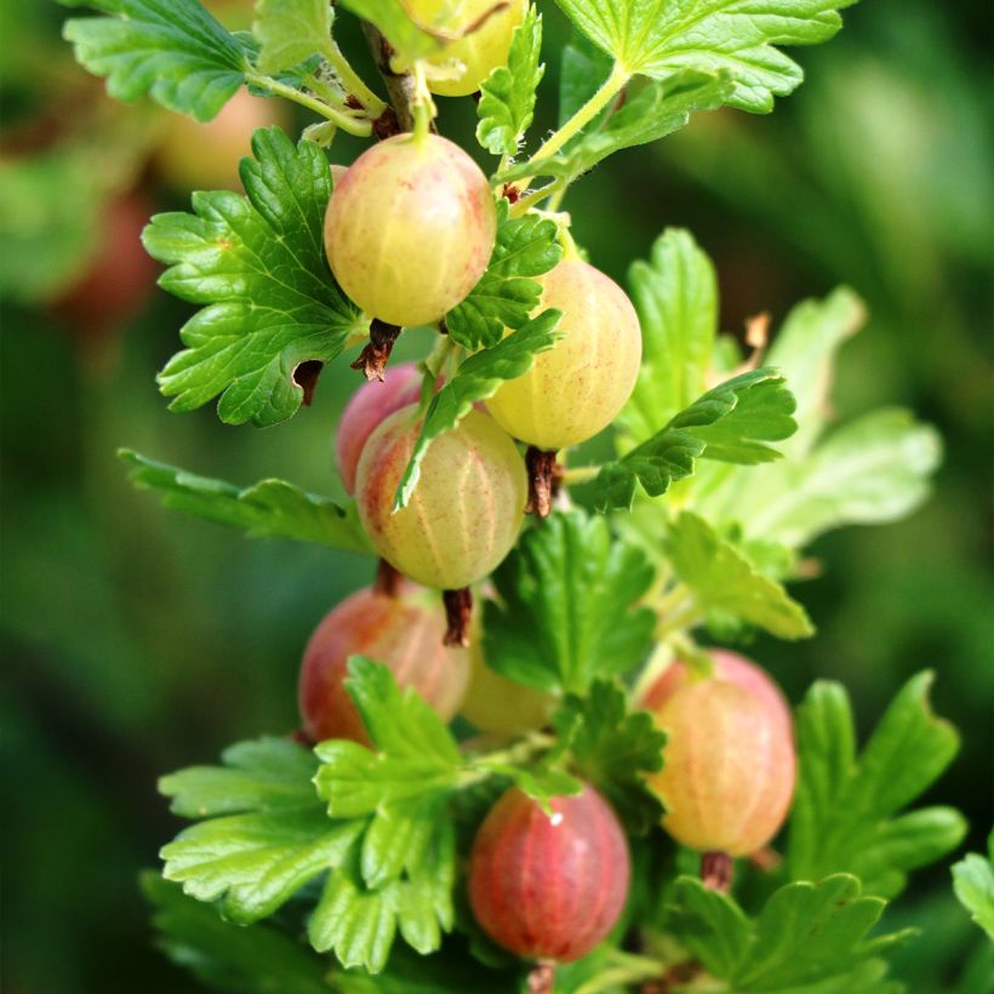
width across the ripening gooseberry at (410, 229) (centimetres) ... 2
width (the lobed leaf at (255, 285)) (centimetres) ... 3
